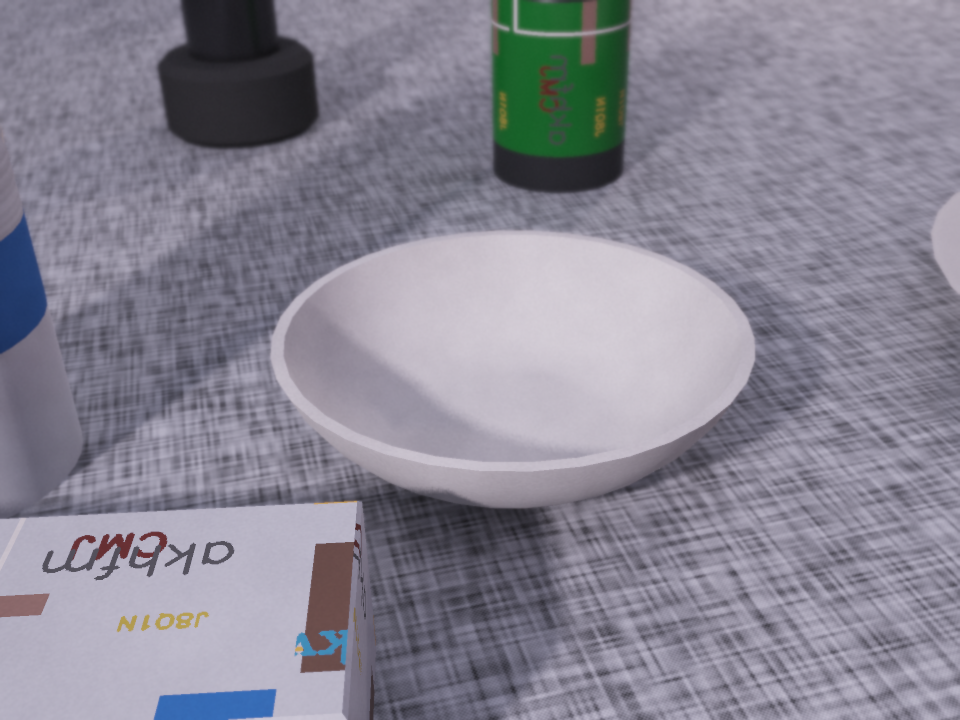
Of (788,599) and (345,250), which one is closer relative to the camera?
(788,599)

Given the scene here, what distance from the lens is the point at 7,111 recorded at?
0.515 meters

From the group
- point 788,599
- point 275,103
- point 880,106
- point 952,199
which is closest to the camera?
point 788,599

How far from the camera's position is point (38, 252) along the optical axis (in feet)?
1.218

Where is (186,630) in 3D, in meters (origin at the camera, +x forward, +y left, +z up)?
(0.161, 0.045, -0.042)

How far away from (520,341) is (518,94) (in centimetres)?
13.7

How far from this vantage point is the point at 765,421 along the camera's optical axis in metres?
0.272

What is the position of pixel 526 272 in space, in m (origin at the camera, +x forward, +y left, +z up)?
(0.301, -0.013, 0.025)

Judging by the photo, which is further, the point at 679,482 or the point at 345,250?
the point at 345,250

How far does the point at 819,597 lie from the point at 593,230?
0.624ft

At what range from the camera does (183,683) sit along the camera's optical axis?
15.2 cm

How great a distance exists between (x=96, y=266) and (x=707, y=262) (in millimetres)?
210

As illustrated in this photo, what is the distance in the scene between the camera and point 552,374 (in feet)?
0.939

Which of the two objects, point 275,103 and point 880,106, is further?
point 880,106

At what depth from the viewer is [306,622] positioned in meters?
0.162

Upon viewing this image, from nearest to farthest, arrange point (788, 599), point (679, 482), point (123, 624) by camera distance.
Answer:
point (123, 624)
point (788, 599)
point (679, 482)

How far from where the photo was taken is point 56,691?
151 millimetres

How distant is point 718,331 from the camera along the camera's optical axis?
0.856ft

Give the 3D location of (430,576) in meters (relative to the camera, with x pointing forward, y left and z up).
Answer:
(0.224, 0.011, -0.047)

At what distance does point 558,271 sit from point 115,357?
132 mm

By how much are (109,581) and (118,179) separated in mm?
297

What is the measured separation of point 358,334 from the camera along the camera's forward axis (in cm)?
28.1

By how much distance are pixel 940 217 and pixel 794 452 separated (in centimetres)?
11.5
